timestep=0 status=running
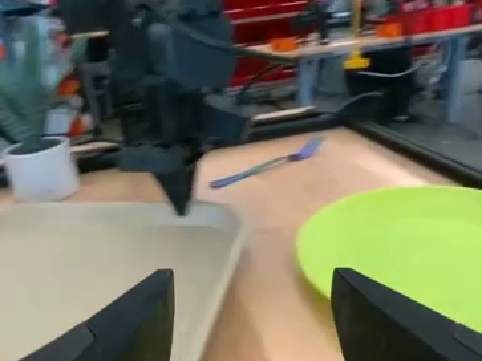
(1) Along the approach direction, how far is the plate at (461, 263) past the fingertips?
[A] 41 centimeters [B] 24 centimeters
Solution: [B]
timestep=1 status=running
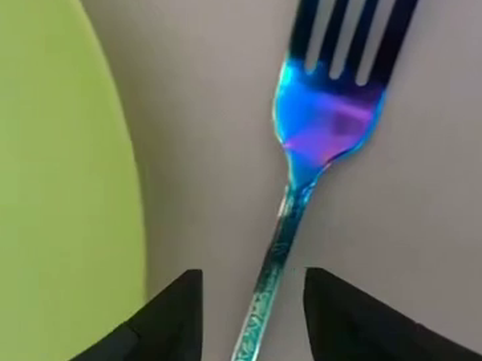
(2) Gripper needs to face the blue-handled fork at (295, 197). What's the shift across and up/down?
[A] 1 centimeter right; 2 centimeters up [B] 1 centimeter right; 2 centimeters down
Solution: [A]
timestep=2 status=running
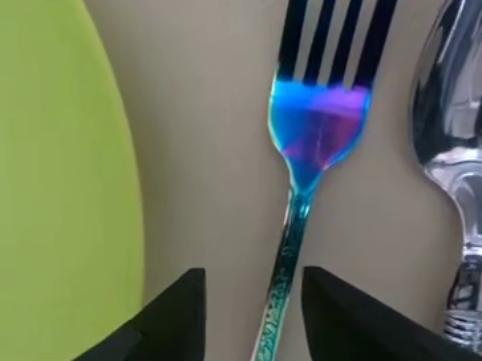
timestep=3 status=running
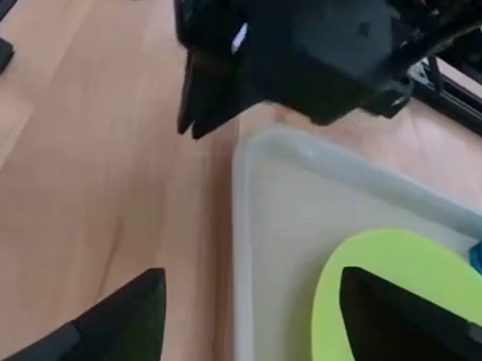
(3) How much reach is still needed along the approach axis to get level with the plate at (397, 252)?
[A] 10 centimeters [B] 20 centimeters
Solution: [B]
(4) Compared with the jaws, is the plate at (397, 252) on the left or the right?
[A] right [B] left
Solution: [A]
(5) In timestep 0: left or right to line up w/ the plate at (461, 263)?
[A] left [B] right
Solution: [B]
